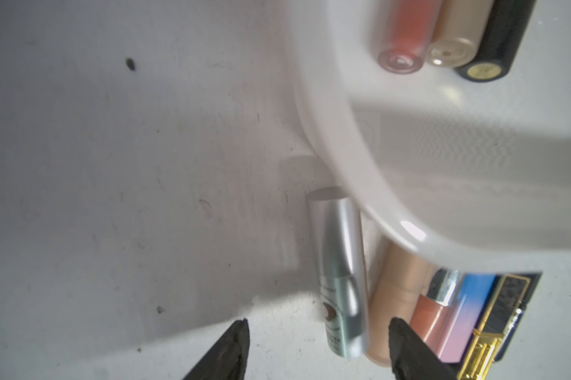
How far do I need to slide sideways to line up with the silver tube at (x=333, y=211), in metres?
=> 0.010 metres right
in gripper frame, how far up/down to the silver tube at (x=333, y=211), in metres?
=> 0.046 metres up
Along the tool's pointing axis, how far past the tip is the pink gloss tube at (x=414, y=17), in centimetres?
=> 4.5 centimetres
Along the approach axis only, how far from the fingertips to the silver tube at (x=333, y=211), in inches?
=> 0.6 inches
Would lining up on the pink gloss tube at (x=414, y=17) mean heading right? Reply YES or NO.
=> YES
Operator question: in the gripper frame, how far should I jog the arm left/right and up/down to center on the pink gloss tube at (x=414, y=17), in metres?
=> 0.042 metres right / 0.112 metres up
